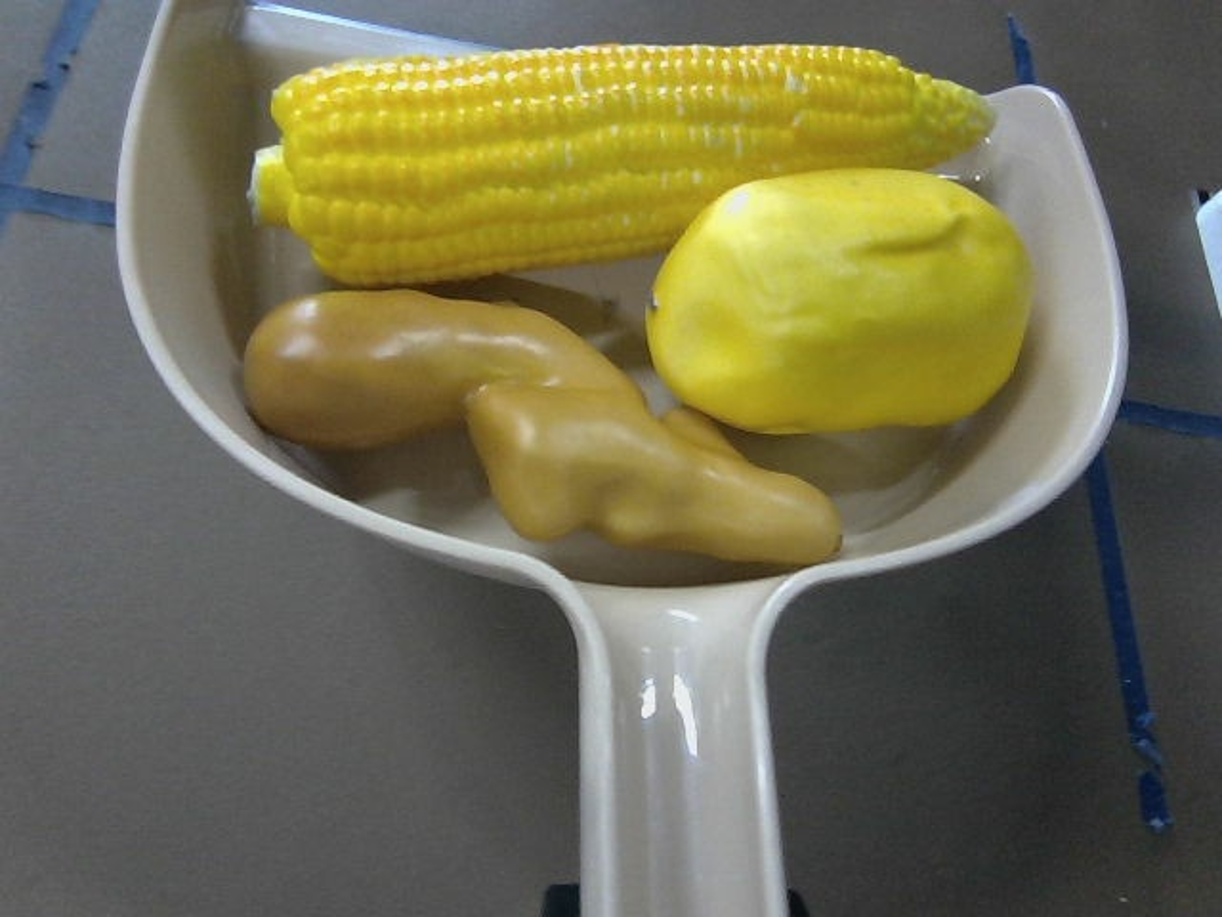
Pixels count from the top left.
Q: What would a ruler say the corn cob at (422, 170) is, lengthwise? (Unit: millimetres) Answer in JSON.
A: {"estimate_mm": 179}
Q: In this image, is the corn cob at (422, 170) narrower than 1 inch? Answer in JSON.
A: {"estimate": false}
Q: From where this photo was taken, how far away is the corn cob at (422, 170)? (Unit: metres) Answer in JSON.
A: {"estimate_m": 0.191}
